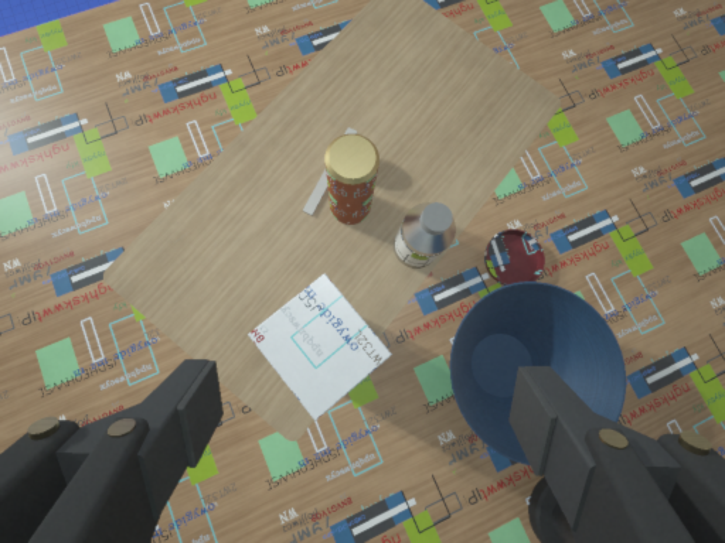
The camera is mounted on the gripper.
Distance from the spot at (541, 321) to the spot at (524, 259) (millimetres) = 90 mm
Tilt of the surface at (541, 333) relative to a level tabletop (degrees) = 59°
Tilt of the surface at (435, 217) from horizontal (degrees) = 0°
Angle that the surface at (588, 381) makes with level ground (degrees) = 61°
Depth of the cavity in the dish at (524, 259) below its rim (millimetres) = 12 mm
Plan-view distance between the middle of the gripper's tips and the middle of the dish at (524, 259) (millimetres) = 239 mm
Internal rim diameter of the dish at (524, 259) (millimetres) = 72 mm
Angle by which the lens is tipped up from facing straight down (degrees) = 11°
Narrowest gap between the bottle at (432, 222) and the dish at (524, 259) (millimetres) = 58 mm
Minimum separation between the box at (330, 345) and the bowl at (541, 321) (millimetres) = 71 mm
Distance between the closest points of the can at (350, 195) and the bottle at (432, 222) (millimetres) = 44 mm
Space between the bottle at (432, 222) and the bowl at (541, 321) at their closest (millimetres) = 63 mm
